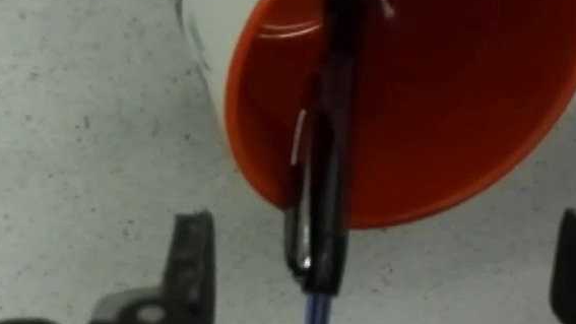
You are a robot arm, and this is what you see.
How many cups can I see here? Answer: There is one cup.
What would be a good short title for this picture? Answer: Shiny dark pen, up close
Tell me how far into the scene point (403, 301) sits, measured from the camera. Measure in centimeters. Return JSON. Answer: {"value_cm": 36.8}
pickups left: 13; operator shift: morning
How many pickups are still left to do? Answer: There are 13 pickups left.
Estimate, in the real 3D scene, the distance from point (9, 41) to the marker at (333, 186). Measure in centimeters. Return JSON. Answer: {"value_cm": 12.3}
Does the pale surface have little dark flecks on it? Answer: Yes, it is speckled with small dark flecks.
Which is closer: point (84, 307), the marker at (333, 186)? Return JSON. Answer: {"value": "marker at (333, 186)"}
